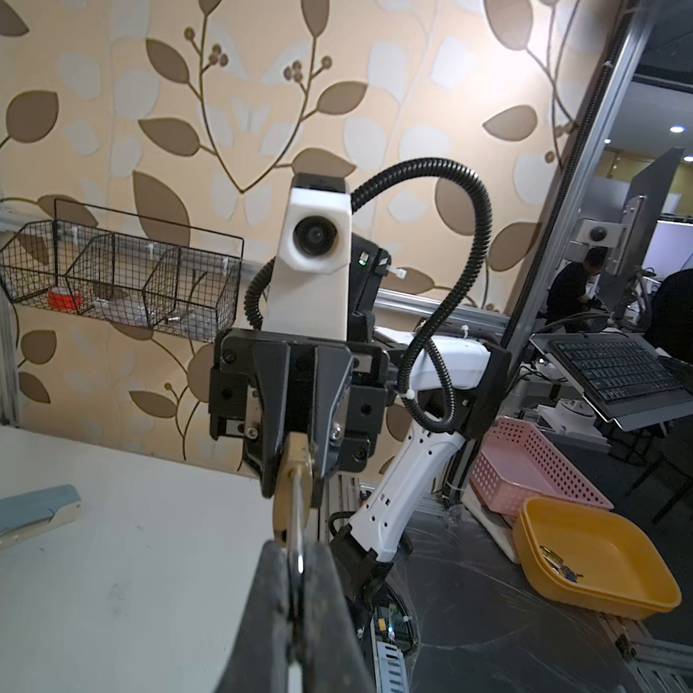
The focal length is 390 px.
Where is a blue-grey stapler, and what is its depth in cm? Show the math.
Pixel: (16, 518)
Opposite edges: (12, 496), (28, 537)
Apparent size = √((28 − 12)² + (537 − 496)²) = 44 px
Physical size ≈ 6.8 cm
Depth = focal length × physical size / apparent size = 390 × 6.8 / 44 = 60.3 cm
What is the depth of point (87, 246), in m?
0.723
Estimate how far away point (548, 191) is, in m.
0.661
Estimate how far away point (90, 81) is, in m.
0.661
